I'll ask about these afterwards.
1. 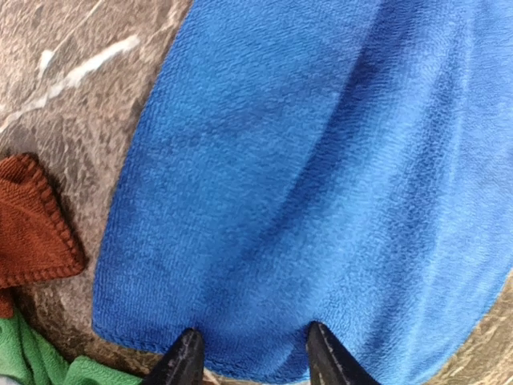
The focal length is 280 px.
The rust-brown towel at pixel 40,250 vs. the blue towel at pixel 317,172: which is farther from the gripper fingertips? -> The rust-brown towel
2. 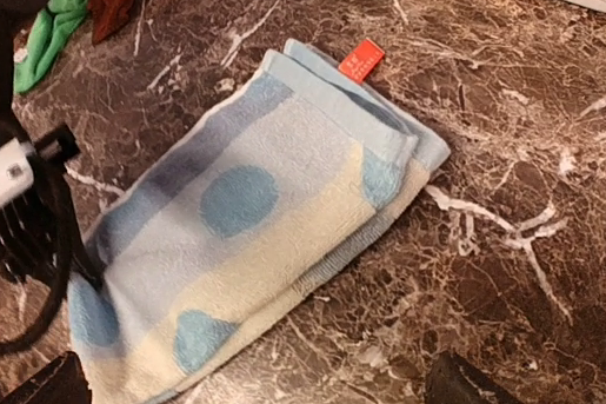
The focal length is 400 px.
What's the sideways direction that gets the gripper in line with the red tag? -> Right
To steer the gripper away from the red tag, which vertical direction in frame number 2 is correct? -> Down
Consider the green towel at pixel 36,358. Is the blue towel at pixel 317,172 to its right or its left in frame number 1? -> Right
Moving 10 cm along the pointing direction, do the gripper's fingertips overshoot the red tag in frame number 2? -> No
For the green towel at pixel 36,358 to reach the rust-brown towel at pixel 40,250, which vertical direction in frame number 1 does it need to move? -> Up
